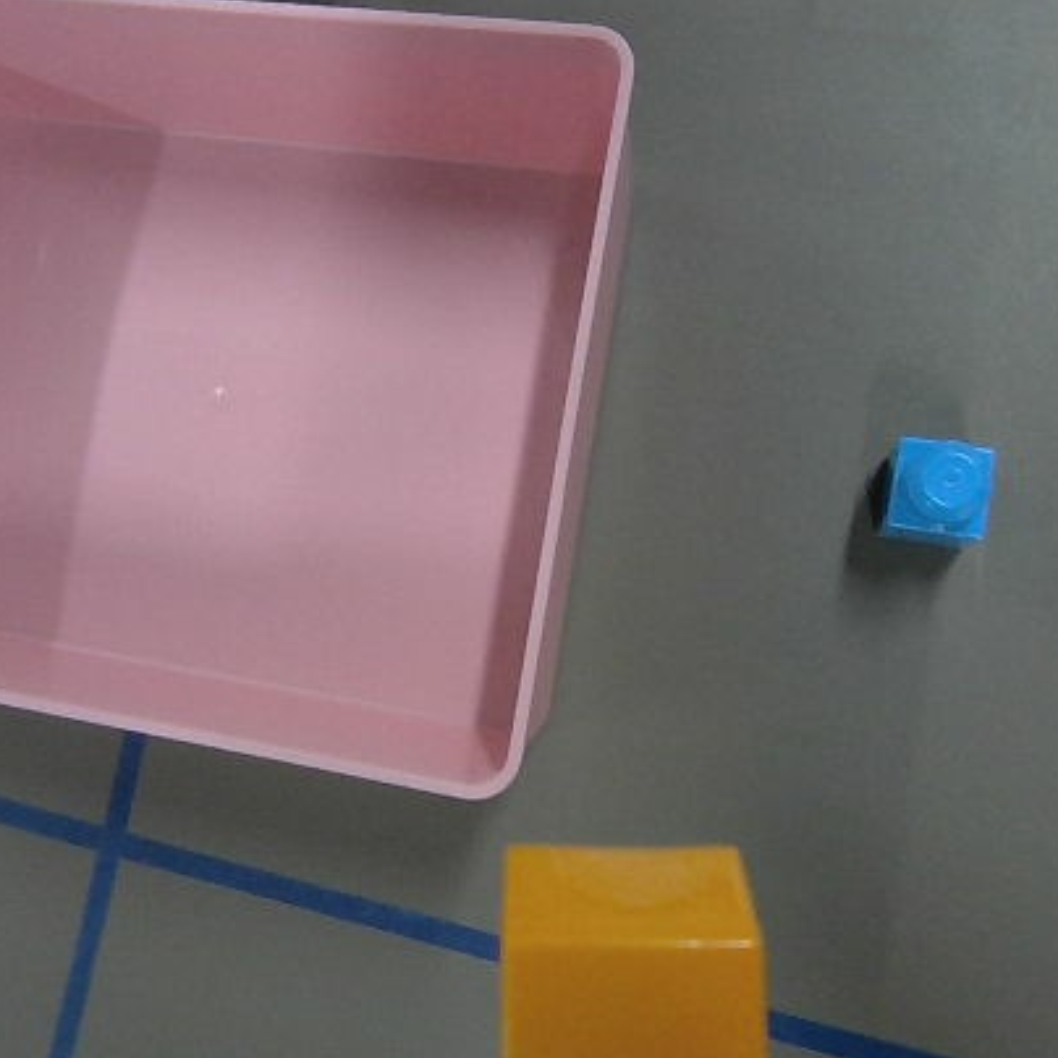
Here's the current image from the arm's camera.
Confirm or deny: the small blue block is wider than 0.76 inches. yep
